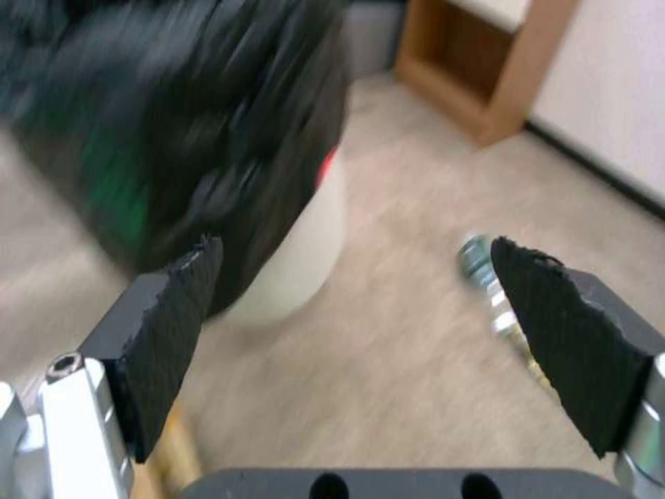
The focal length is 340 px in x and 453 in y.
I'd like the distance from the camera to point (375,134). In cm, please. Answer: 100 cm.
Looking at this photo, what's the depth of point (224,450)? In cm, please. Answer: 42 cm.
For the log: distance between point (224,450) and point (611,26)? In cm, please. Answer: 134 cm.
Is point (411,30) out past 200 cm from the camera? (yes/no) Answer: No.
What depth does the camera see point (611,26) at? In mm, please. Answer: 1017 mm.
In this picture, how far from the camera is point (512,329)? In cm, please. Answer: 61 cm.
